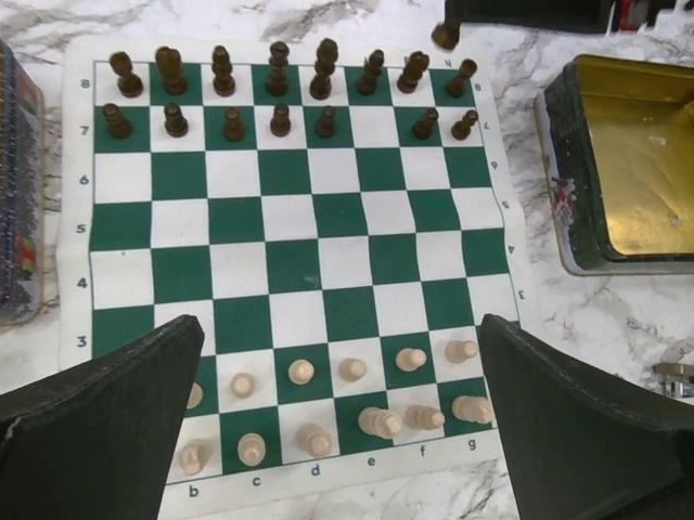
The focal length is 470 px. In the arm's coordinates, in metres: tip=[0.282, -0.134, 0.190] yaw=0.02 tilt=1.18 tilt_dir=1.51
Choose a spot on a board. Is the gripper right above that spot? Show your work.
Board: at (336, 248)
Where the gripper would land: (296, 370)
Error right in the picture ≈ 0.026 m
Error up in the picture ≈ 0.087 m
Picture right, in the arm's axes = (cos(yaw), sin(yaw)) = (cos(0.02), sin(0.02)) = (1.000, 0.020)
Picture up, in the arm's axes = (-sin(yaw), cos(yaw)) = (-0.020, 1.000)
Move = error right × picture right + error up × picture up = 0.026 × (1.000, 0.020) + 0.087 × (-0.020, 1.000) = (0.024, 0.088) m
Target = tip + move = (0.282, -0.134) + (0.024, 0.088) = (0.306, -0.046) m
Length of the move = √(0.024² + 0.088²) = 0.091 m
Lined up (within 0.02 m)? 0.091 ≥ 0.02, so no
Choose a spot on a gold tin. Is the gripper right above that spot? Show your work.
Gold tin: at (666, 206)
Where the gripper would land: (296, 370)
Error right in the picture ≈ 0.324 m
Error up in the picture ≈ 0.150 m
Picture right, in the arm's axes = (cos(yaw), sin(yaw)) = (cos(0.02), sin(0.02)) = (1.000, 0.020)
Picture up, in the arm's axes = (-sin(yaw), cos(yaw)) = (-0.020, 1.000)
Move = error right × picture right + error up × picture up = 0.324 × (1.000, 0.020) + 0.150 × (-0.020, 1.000) = (0.321, 0.156) m
Target = tip + move = (0.282, -0.134) + (0.321, 0.156) = (0.603, 0.022) m
Length of the move = √(0.321² + 0.156²) = 0.357 m
Lined up (within 0.02 m)? 0.357 ≥ 0.02, so no
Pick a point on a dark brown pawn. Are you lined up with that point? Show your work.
Dark brown pawn: at (119, 127)
Where the gripper would land: (296, 370)
Error right in the picture ≈ -0.128 m
Error up in the picture ≈ 0.160 m
Picture right, in the arm's axes = (cos(yaw), sin(yaw)) = (cos(0.02), sin(0.02)) = (1.000, 0.020)
Picture up, in the arm's axes = (-sin(yaw), cos(yaw)) = (-0.020, 1.000)
Move = error right × picture right + error up × picture up = -0.128 × (1.000, 0.020) + 0.160 × (-0.020, 1.000) = (-0.131, 0.157) m
Target = tip + move = (0.282, -0.134) + (-0.131, 0.157) = (0.151, 0.023) m
Length of the move = √((-0.131)² + 0.157²) = 0.204 m
Lined up (within 0.02 m)? 0.204 ≥ 0.02, so no
